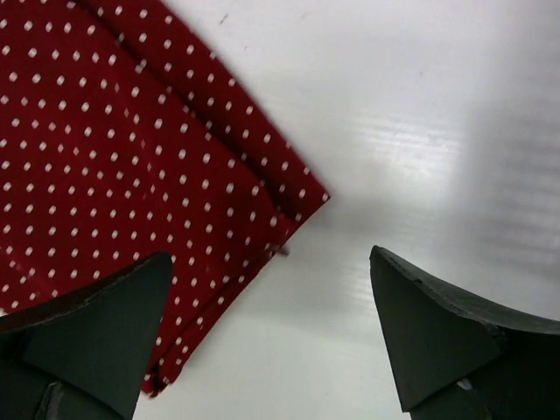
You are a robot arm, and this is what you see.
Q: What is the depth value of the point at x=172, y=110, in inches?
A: Approximately 7.6 inches.
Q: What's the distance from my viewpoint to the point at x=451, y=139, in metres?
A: Estimated at 0.182 metres.
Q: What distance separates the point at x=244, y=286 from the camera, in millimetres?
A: 207 millimetres.
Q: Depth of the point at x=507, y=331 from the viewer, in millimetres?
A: Close to 61 millimetres.
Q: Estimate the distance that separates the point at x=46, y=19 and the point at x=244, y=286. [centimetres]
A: Straight line: 18.4 centimetres.
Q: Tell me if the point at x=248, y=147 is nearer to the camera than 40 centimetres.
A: Yes
